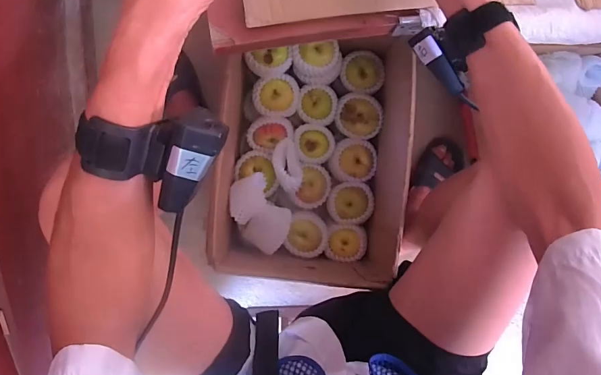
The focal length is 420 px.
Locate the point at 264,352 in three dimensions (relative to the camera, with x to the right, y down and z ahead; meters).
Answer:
(-0.039, 0.195, 0.460)

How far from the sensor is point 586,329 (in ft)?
0.645

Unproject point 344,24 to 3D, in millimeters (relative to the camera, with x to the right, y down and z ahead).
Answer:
(48, -168, 406)

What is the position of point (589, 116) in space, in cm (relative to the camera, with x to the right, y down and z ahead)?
(51.5, -12.1, 59.7)

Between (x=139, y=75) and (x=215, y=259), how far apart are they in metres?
0.393

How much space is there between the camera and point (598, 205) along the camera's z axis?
10.23 inches

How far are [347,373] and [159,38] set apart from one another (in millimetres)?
383

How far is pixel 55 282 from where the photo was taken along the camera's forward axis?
0.250 m

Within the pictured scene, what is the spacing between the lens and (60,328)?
0.843ft

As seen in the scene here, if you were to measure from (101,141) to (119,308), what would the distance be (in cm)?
13.1

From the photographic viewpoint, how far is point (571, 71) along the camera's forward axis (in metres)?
0.609

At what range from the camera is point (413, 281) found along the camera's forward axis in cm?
44.9

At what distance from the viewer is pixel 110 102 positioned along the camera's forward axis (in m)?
0.214

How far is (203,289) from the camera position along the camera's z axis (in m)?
0.441

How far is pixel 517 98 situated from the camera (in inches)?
11.02

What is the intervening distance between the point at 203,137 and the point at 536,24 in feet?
1.337
